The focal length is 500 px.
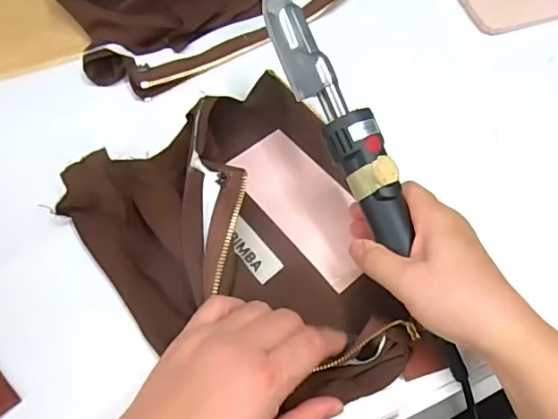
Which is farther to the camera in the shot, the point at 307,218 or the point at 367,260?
the point at 307,218

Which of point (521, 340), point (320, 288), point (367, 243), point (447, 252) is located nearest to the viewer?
point (521, 340)

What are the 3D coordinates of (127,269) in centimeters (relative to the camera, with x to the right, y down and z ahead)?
(-10.8, 4.4, 38.0)

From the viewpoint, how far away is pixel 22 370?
37.1cm

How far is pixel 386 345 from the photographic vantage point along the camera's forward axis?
0.332 m

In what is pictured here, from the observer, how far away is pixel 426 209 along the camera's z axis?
319 mm

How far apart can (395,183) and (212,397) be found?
0.172 metres

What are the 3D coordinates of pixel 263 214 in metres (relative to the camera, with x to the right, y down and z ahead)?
(-0.011, 0.004, 0.405)

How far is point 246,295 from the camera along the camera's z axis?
1.198ft

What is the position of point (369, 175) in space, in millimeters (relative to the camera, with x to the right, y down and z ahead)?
(60, -22, 325)

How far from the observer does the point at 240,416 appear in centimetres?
25.9

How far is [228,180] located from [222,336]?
12.0 cm

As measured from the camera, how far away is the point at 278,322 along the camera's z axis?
29.8 centimetres

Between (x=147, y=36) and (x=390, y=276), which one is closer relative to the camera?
(x=390, y=276)

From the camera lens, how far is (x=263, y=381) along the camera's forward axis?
0.264m

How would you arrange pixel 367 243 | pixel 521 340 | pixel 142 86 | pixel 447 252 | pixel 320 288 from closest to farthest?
pixel 521 340, pixel 447 252, pixel 367 243, pixel 320 288, pixel 142 86

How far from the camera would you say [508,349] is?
10.60 inches

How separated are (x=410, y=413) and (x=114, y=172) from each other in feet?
0.898

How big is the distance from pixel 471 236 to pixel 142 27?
1.157ft

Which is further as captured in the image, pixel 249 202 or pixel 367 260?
pixel 249 202

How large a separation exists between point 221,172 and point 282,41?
0.103 m

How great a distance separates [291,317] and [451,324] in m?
0.095

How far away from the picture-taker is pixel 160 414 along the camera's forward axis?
0.263 metres
